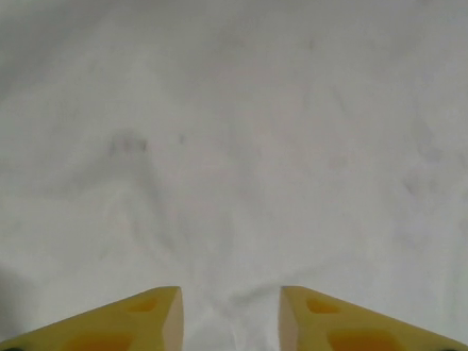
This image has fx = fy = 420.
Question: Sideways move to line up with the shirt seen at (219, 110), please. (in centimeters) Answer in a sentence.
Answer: The off-center distance of the shirt seen at (219, 110) from the gripper centerline is 0.4 centimetres to the left.

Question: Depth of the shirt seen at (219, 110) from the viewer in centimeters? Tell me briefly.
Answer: The shirt seen at (219, 110) sits 17.4 centimetres from the camera.

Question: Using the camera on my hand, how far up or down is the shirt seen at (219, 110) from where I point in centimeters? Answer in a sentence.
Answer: Seen from the wrist camera, the shirt seen at (219, 110) sits off the gripper axis vertically, at 1.3 centimetres up.

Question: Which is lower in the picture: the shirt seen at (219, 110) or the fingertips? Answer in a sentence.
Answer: In the picture, the fingertips appear lower than the shirt seen at (219, 110).

